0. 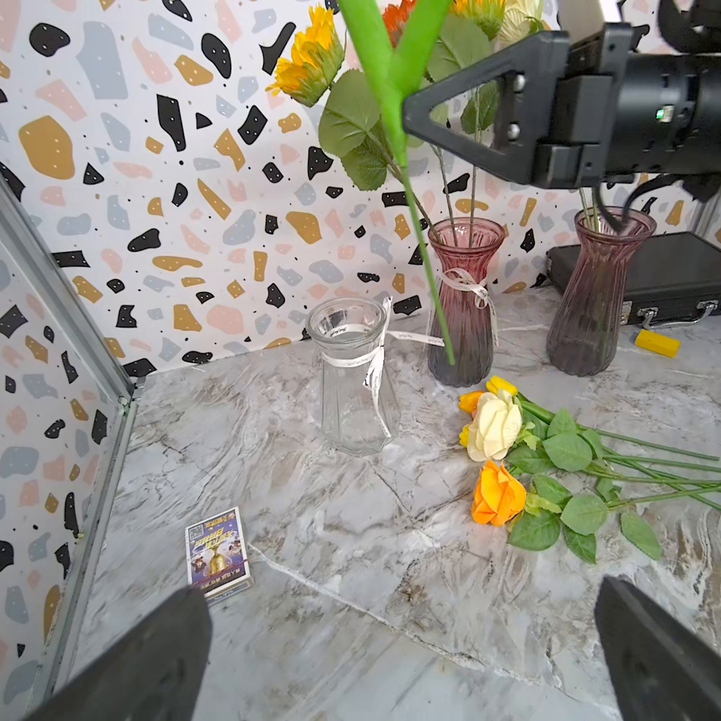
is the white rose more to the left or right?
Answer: Right
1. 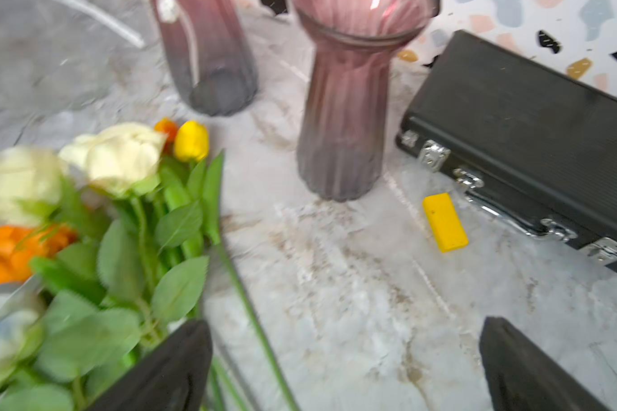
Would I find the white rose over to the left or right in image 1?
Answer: Left
